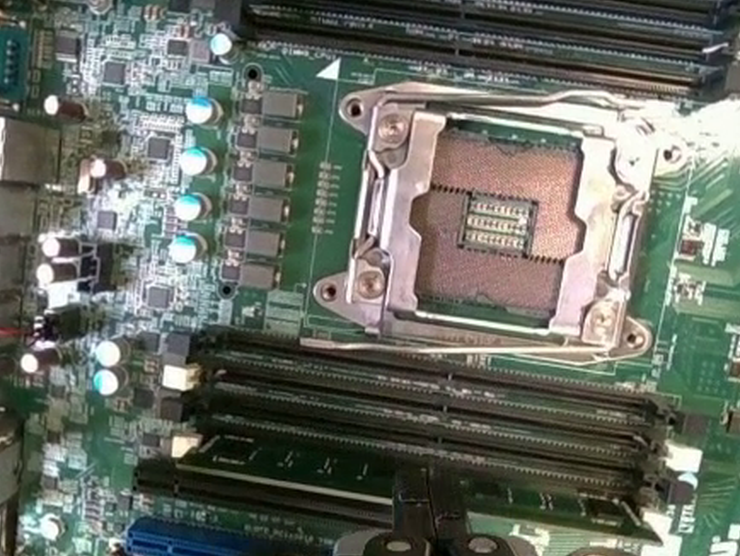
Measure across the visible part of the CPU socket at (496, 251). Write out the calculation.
Actual span ≈ 7.5 cm
Edges: (489, 351), (509, 96)
Span in the image = √((509 − 489)² + (351 − 96)²) = 256 px
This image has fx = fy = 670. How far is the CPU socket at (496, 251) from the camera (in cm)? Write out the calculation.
Depth = focal length × actual span ÷ span in the image = 670 × 7.5 ÷ 256 = 19.6 cm
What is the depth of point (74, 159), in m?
0.209
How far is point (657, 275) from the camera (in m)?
0.200
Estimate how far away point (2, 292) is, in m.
0.205
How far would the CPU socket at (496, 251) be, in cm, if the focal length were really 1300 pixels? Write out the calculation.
Depth = focal length × actual span ÷ span in the image = 1300 × 7.5 ÷ 256 = 38.1 cm
